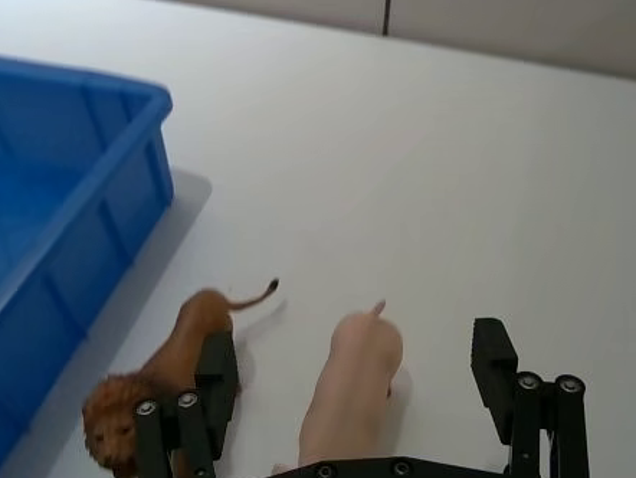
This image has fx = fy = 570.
the box at 146,164/the brown doll at 160,379 farther from lens = box
pixel 148,409 camera distance (centimeters) = 15
the pink doll at 354,393 distance from lens (centimeters) = 21
farther from viewpoint pixel 184,330 vs pixel 511,264 = pixel 511,264
viewer distance to pixel 182,369 (centimeters) = 22
